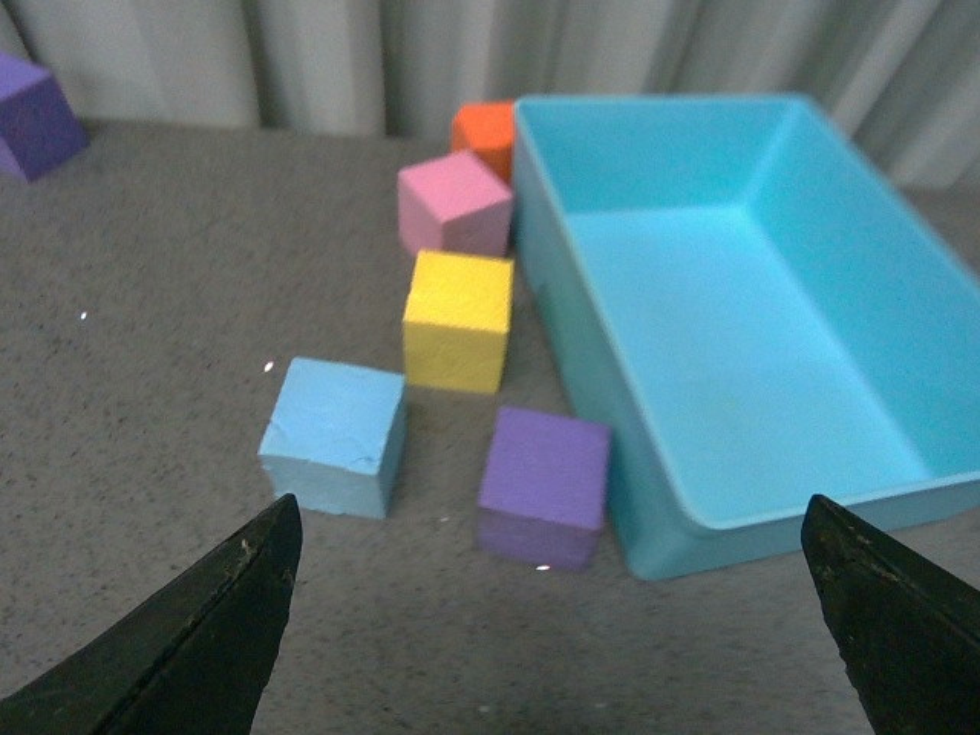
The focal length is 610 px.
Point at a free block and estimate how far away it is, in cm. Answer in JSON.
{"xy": [334, 432], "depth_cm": 29.8}
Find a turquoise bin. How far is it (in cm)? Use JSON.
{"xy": [767, 328], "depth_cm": 45.5}
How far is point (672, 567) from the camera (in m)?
0.30
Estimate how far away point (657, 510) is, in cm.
27.7
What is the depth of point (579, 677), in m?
0.30
